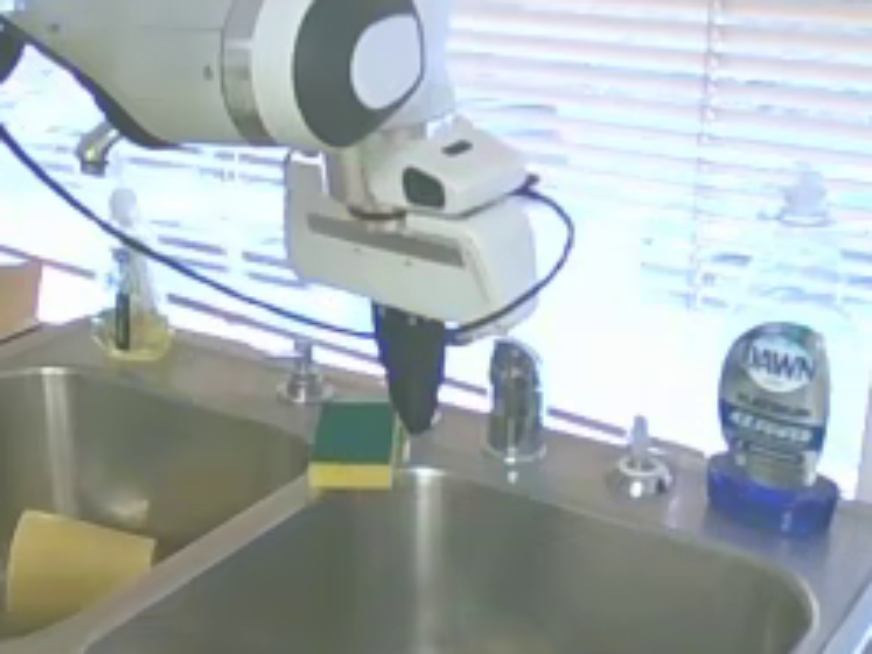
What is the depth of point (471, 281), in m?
0.816
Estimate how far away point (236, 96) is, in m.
0.721
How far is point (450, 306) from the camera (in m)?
0.839
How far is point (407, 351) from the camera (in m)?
0.900
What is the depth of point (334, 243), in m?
0.900
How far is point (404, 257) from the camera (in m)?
0.853
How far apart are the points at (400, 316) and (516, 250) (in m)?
0.110
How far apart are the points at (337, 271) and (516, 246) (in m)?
0.147
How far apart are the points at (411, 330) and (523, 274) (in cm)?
10.1
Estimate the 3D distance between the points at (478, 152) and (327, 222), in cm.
13.0
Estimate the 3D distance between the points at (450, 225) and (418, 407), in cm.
15.8
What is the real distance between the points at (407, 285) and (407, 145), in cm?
9.4
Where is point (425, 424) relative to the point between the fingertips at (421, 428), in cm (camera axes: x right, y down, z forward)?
0.2, -0.2, -1.0
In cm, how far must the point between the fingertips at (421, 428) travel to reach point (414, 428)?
1.4
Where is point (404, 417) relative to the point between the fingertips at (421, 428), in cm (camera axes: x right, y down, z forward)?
-1.2, -0.7, -0.9
